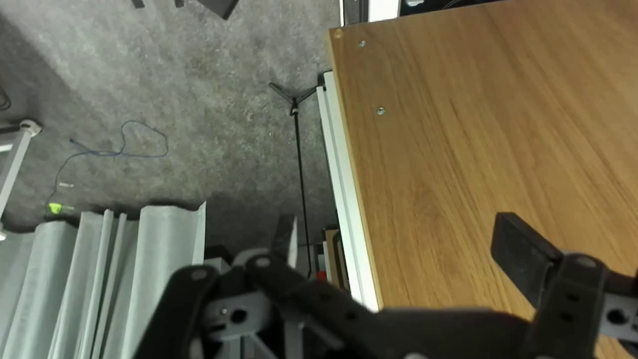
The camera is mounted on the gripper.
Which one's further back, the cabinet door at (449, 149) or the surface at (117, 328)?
The surface at (117, 328)
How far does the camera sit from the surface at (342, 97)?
Around 0.38 metres
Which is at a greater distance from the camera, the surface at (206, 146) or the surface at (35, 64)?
The surface at (206, 146)
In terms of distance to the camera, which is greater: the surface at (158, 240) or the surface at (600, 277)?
The surface at (158, 240)
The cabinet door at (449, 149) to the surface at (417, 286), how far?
Around 0.14 metres
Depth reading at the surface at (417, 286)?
Around 0.28 metres
